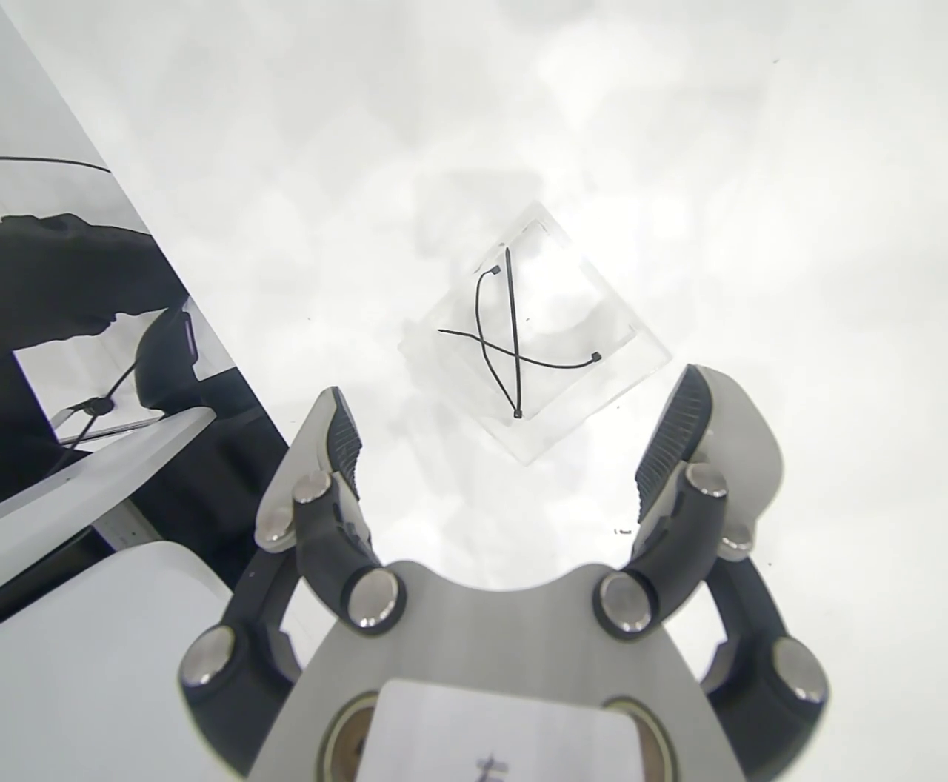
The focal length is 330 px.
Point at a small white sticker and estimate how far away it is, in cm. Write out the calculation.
Position in the image: (429, 732)
Edges: (369, 730), (636, 730)
Apparent size = 636 - 369 = 267 px
Real size ≈ 3.5 cm
Distance from the camera = focal length × real size / apparent size = 330 × 3.5 / 267 = 4.3 cm
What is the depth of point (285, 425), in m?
0.23
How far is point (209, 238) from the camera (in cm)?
19.2
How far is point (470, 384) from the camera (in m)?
0.21
